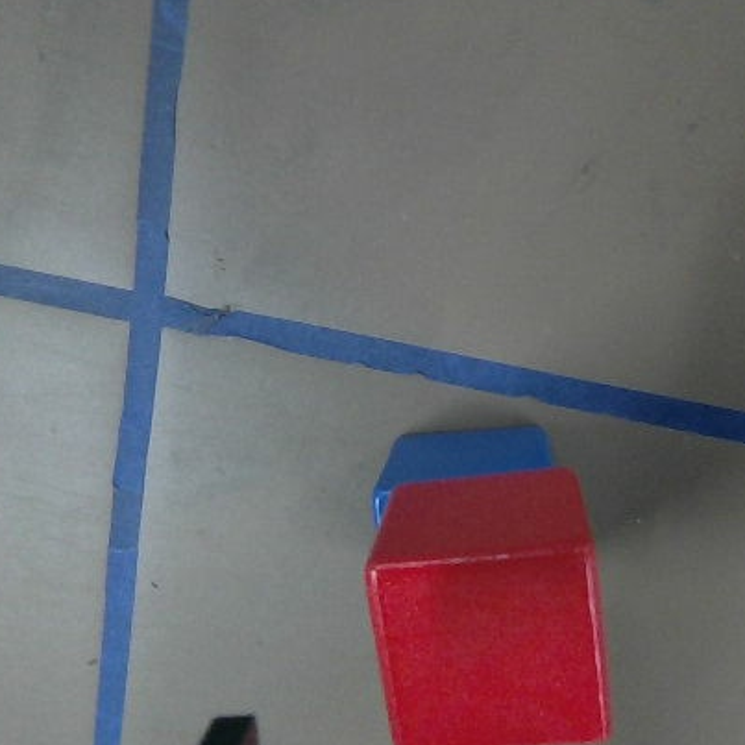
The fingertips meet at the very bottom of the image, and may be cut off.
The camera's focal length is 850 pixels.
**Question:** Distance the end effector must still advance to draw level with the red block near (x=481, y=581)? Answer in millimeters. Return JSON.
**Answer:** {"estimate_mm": 22}

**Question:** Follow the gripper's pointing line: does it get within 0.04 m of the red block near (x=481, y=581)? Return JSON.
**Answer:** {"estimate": true}

